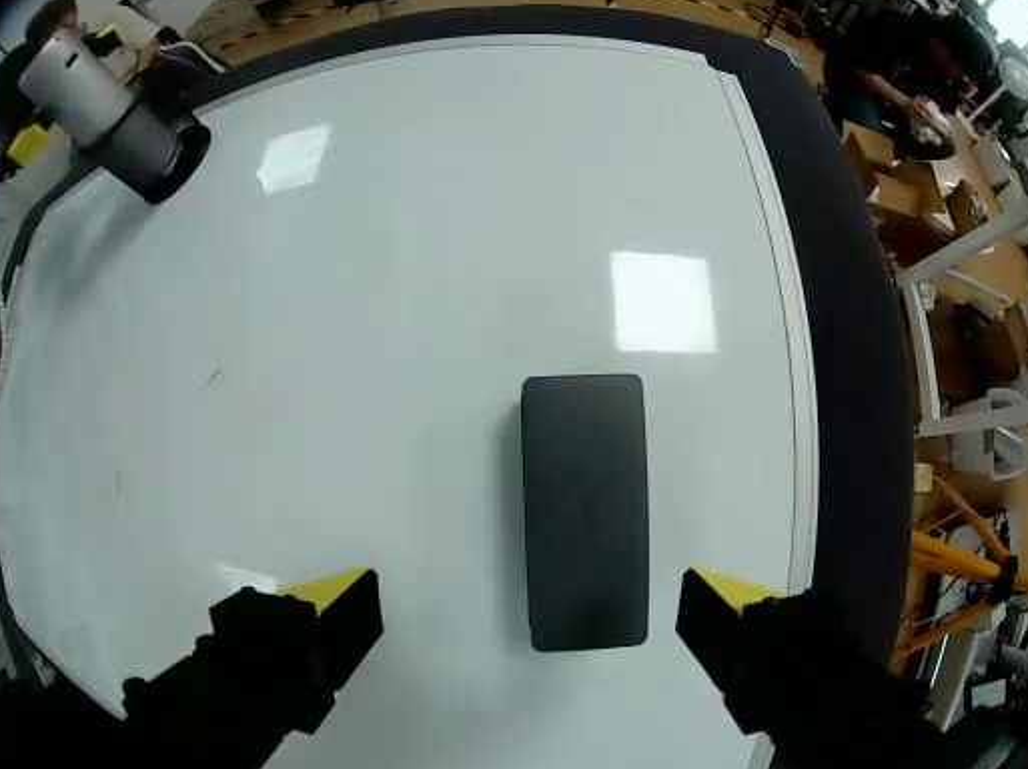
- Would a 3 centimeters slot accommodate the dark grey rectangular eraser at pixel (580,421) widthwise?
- no
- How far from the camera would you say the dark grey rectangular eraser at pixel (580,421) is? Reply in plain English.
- The camera is 15.7 centimeters from the dark grey rectangular eraser at pixel (580,421).
